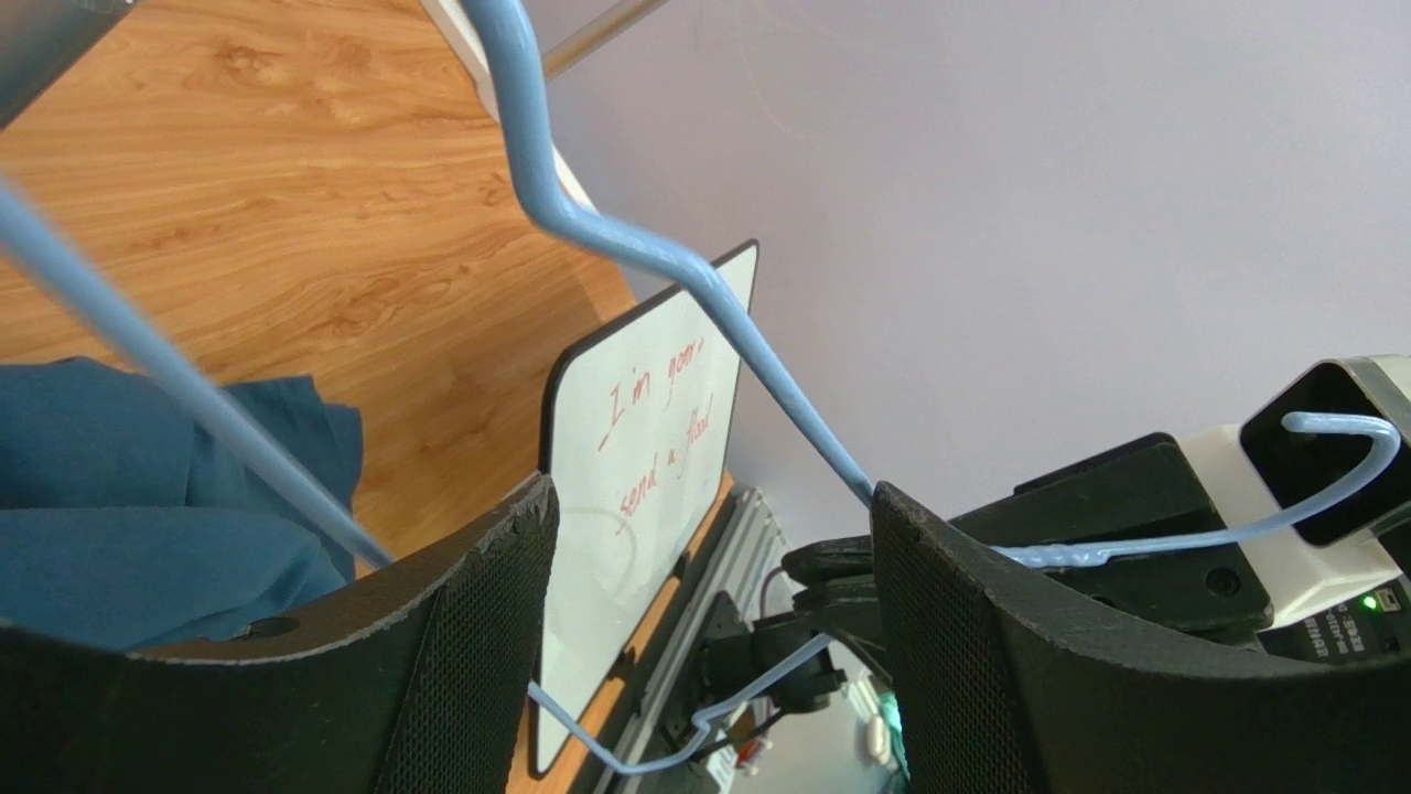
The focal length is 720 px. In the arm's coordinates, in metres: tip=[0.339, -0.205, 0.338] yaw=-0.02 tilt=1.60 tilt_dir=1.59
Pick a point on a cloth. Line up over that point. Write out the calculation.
Cloth: pixel (159, 553)
Where the gripper would land: (37, 757)
Error right in the image ~ -0.031 m, after correcting for the viewing angle (in raw pixels, the point is right of the landing spot)
Error up in the image ~ 0.039 m
Image right, in the arm's axes = (cos(yaw), sin(yaw)) = (cos(-0.02), sin(-0.02)) = (1.000, -0.020)
Image up, in the arm's axes = (-sin(yaw), cos(yaw)) = (0.020, 1.000)
Move = error right * image right + error up * image up = -0.031 * (1.000, -0.020) + 0.039 * (0.020, 1.000) = (-0.030, 0.040) m
New position = tip + move = (0.339, -0.205) + (-0.030, 0.040) = (0.309, -0.165) m
Length of the move = sqrt((-0.030)**2 + 0.040**2) = 0.050 m
Already lined up (within 0.02 m)? 0.050 >= 0.02, so no
